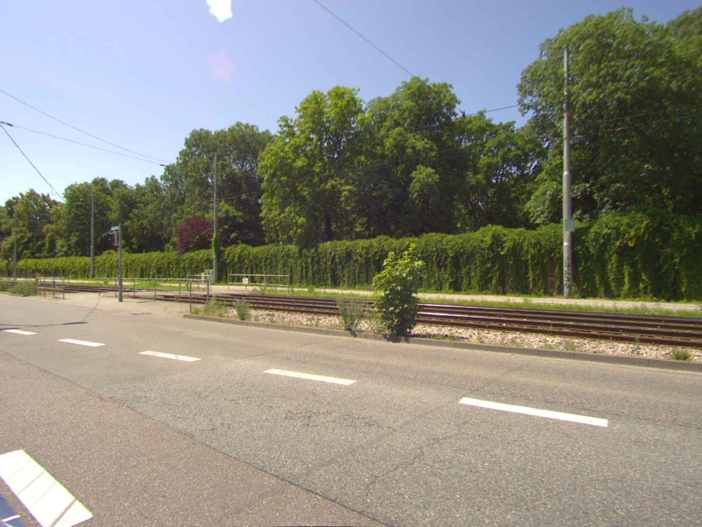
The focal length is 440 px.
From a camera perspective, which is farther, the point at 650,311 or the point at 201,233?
the point at 201,233

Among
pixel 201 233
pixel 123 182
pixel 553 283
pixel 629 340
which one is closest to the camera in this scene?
pixel 629 340

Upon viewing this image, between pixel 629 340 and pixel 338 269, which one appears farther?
pixel 338 269

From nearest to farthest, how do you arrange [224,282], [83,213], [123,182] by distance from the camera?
1. [224,282]
2. [83,213]
3. [123,182]

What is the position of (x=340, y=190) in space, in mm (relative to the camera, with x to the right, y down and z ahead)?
(-791, -4980, 30607)

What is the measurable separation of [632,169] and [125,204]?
61.4 m

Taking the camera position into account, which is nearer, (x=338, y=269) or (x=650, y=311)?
(x=650, y=311)

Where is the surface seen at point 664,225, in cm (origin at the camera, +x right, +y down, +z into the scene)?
(1204, -145, 1774)

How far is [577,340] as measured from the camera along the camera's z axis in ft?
29.6

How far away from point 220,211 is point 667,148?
3334 centimetres

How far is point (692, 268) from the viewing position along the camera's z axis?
56.8 feet

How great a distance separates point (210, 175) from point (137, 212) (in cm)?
1695

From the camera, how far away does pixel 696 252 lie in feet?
56.6

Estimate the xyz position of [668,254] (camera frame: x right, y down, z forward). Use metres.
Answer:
(12.13, -0.33, 17.62)

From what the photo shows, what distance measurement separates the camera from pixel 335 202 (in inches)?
1223

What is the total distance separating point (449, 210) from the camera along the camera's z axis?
32666mm

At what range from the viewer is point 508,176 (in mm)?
49790

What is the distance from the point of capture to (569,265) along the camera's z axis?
1954 cm

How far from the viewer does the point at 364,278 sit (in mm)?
26616

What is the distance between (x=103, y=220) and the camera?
61631mm

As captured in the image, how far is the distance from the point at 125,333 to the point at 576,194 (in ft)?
65.5

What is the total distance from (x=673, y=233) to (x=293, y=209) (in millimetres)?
20786

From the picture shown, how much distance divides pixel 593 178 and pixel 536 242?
4.44 metres
